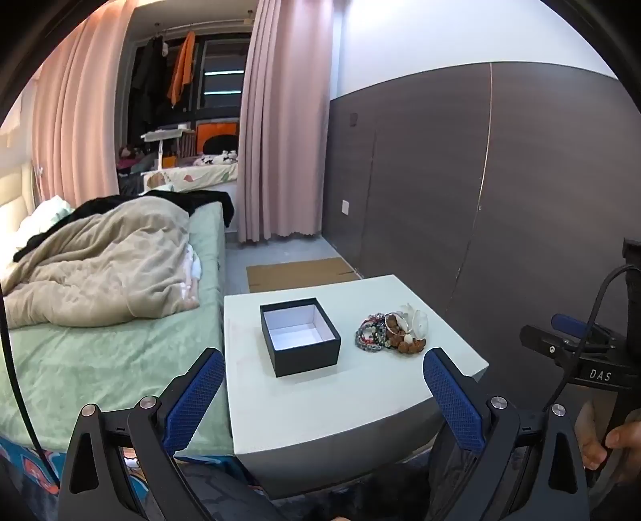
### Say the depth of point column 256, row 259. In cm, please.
170.6 cm.

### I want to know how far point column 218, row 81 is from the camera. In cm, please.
203.6 cm.

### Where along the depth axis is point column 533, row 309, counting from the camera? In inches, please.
20.7 in.

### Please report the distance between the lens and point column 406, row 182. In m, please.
1.025 m.

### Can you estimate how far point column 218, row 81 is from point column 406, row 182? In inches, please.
106.1 in.

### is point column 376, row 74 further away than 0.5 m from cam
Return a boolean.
True

